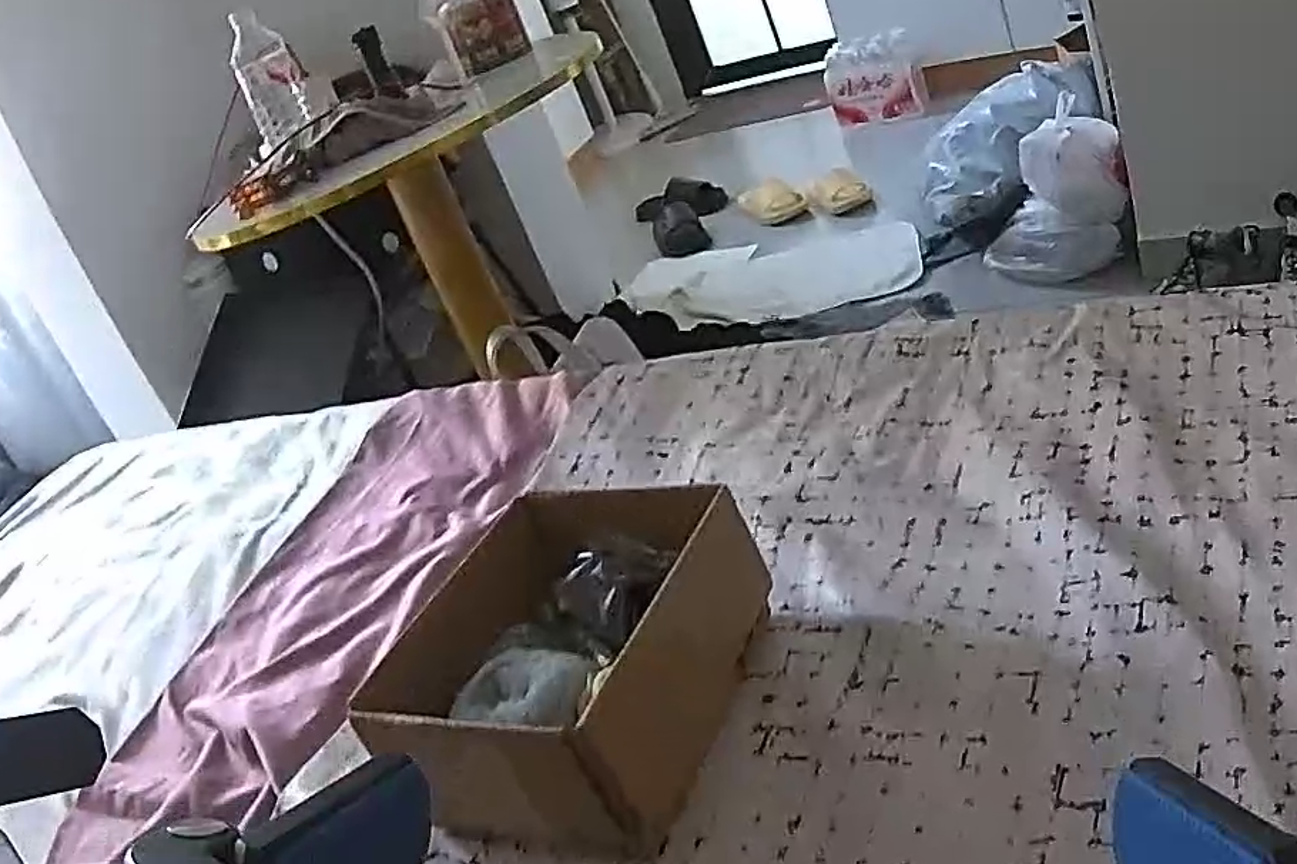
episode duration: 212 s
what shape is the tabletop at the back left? rounded, like an oval
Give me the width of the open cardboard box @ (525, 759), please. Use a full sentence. The span of the open cardboard box @ (525, 759) from edge to edge is 24.0 cm.
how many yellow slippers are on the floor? There are two yellow slippers.
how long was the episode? 212 s
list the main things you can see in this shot bed, cardboard box, table, plastic bottle, slippers, plastic bags, shoes, floor mat
